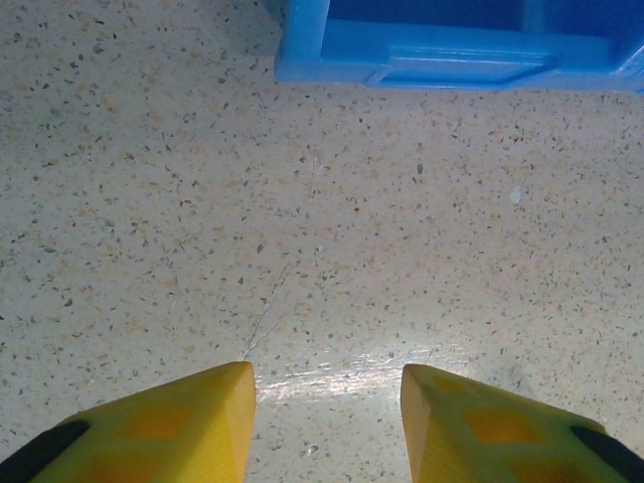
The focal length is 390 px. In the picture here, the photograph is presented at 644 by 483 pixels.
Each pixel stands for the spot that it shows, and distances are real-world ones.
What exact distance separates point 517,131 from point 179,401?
0.733ft

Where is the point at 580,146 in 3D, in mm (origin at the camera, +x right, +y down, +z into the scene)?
(155, -57, 232)

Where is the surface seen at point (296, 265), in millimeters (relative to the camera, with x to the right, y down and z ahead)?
(-13, 12, 203)

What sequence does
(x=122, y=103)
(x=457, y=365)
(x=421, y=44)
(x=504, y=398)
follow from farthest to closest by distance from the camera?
(x=457, y=365) → (x=122, y=103) → (x=421, y=44) → (x=504, y=398)

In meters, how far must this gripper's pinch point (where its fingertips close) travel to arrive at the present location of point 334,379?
0.131

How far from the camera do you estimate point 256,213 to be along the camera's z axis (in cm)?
19.5

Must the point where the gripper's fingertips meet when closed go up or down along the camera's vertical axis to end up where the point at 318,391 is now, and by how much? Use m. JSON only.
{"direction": "down", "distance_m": 0.049}

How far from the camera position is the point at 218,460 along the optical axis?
6.6 cm

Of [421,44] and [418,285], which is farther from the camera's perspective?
[418,285]

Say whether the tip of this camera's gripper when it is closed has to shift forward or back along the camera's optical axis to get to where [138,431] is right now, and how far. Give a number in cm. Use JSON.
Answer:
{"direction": "back", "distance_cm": 2.7}

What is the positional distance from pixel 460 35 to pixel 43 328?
21.9cm

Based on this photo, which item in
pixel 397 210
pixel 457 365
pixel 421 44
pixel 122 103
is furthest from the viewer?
pixel 457 365

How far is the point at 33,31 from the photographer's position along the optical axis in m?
0.163

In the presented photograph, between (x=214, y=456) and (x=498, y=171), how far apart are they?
0.692 ft

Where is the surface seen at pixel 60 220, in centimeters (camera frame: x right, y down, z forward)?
(-11.8, -0.9, 17.5)

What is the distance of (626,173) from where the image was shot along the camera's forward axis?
0.796ft

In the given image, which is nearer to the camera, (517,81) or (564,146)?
(517,81)

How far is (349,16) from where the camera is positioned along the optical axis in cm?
18.9

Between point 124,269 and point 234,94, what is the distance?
0.098 meters

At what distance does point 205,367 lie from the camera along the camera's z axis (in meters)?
0.199

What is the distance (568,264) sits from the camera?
24.2 cm

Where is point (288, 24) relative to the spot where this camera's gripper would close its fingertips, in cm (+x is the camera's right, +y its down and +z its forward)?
(-1.2, -10.5, 3.4)

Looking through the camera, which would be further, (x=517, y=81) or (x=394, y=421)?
(x=394, y=421)

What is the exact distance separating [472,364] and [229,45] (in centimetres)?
22.0

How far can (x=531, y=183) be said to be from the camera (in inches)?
8.97

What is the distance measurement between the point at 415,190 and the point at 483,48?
0.258 ft

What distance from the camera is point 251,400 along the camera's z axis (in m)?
0.088
